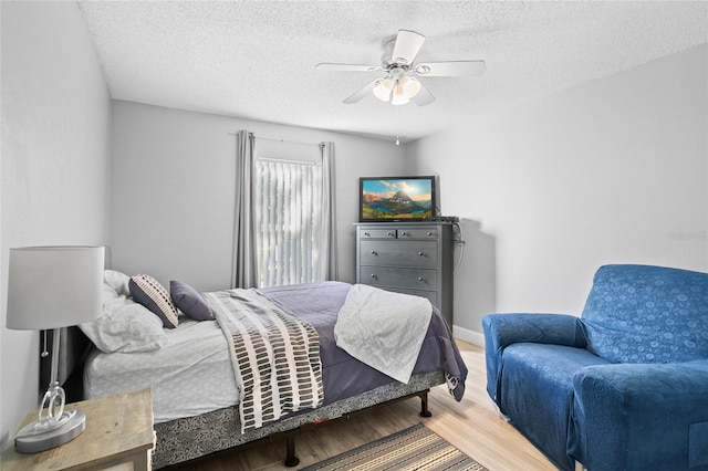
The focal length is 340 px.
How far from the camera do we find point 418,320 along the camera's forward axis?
7.57 feet

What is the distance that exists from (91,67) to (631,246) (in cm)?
413

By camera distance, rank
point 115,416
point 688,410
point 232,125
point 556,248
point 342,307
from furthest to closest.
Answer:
point 232,125 → point 556,248 → point 342,307 → point 688,410 → point 115,416

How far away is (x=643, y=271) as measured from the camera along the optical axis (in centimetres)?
222

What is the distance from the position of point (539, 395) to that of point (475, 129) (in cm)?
300

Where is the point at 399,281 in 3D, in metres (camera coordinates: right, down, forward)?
(0.55, 0.55, 4.04)

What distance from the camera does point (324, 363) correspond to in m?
2.00

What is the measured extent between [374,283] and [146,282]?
2.59m

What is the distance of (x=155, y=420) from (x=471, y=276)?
11.0ft

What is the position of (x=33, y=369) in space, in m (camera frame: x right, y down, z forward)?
(-1.30, 0.54, 1.36)

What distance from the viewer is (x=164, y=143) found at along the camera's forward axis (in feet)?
11.5

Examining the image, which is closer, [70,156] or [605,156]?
[70,156]

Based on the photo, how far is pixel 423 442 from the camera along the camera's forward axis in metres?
2.09

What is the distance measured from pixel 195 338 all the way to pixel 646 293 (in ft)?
9.01

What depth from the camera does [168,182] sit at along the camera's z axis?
3.54m

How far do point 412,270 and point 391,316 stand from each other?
177 centimetres

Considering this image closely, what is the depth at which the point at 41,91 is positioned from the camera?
135 cm

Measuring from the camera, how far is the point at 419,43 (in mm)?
1915

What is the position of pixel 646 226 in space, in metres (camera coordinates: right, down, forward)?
(2.19, -0.07, 2.51)

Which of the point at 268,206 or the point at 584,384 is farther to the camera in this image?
the point at 268,206

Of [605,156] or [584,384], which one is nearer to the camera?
[584,384]

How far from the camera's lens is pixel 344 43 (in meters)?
2.27

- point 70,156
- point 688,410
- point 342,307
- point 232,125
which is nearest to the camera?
point 688,410
